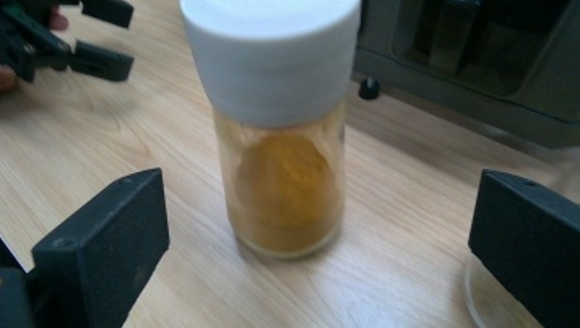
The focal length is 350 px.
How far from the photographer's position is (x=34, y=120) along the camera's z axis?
0.257m

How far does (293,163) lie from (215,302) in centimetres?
8.1

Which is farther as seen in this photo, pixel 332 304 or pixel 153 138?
pixel 153 138

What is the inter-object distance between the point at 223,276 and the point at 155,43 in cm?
24.5

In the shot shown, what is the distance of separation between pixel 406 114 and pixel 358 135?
0.139 feet

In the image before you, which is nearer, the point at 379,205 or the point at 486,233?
the point at 486,233

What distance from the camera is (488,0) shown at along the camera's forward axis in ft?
0.524

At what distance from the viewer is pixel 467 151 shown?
226mm

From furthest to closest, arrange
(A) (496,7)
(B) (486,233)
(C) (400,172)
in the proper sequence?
(C) (400,172) → (A) (496,7) → (B) (486,233)

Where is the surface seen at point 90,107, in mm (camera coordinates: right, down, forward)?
(-151, -42, 265)

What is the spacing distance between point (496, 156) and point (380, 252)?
0.347 ft

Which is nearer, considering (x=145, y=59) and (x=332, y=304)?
(x=332, y=304)

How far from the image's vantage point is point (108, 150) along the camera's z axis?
0.769ft

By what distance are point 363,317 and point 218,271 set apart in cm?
7.3

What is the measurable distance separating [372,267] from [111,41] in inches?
12.13

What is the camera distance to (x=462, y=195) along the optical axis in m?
0.204

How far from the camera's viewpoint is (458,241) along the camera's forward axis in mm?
184

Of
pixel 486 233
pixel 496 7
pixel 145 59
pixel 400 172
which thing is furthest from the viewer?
pixel 145 59

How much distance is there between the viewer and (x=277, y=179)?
14.2 centimetres

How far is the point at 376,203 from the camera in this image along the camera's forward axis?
201 mm

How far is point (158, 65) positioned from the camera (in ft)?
0.987

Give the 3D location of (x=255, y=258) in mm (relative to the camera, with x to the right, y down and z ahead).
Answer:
(-17, 49, 181)

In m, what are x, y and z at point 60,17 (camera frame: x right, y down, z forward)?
(-0.165, -0.106, 0.252)
